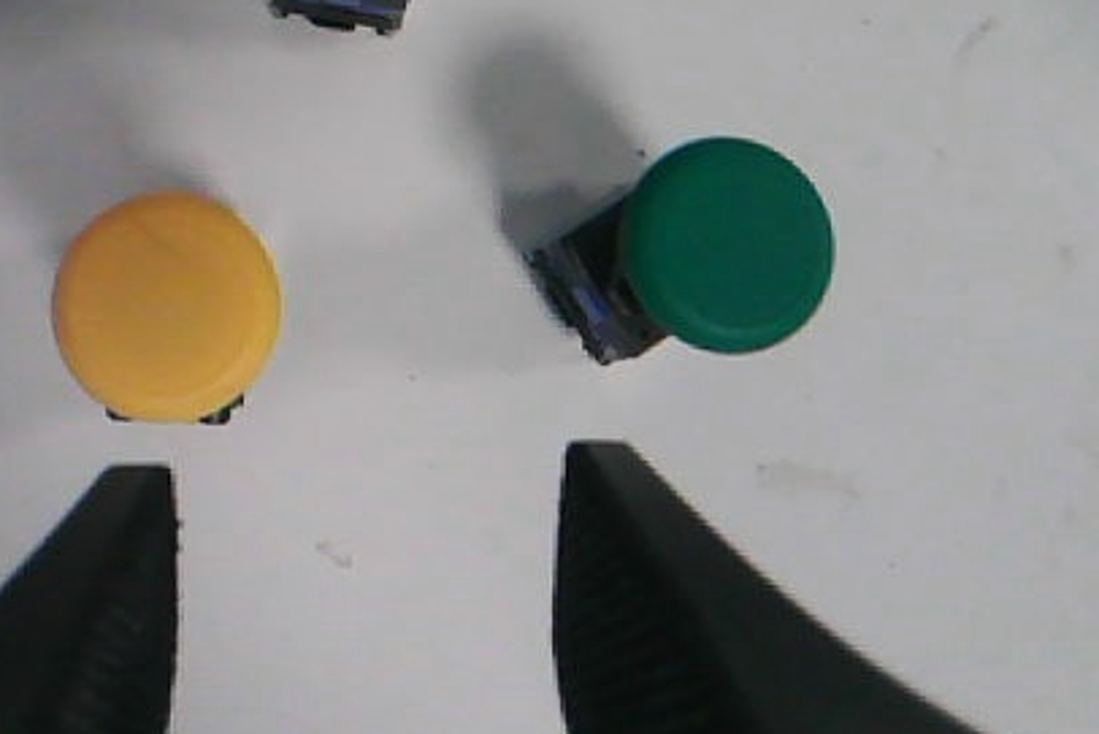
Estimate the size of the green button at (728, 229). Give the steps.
Actual span ≈ 3.8 cm
Edge pixels: (728, 139), (728, 350)
Span in pixels = 350 - 139 = 211 px
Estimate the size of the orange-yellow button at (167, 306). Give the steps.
Actual span ≈ 3.9 cm
Edge pixels: (167, 193), (167, 421)
Span in pixels = 421 - 193 = 228 px
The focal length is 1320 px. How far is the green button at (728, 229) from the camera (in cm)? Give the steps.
Distance = focal length × actual span / span in pixels = 1320 × 3.8 / 211 = 23.8 cm
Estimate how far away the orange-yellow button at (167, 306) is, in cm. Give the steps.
Distance = focal length × actual span / span in pixels = 1320 × 3.9 / 228 = 22.6 cm
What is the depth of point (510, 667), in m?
0.304
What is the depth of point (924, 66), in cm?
32.9
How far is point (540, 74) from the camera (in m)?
0.318
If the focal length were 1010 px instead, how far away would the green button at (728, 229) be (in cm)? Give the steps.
Distance = focal length × actual span / span in pixels = 1010 × 3.8 / 211 = 18.2 cm
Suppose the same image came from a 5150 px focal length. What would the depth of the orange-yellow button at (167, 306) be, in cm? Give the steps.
Distance = focal length × actual span / span in pixels = 5150 × 3.9 / 228 = 88.1 cm
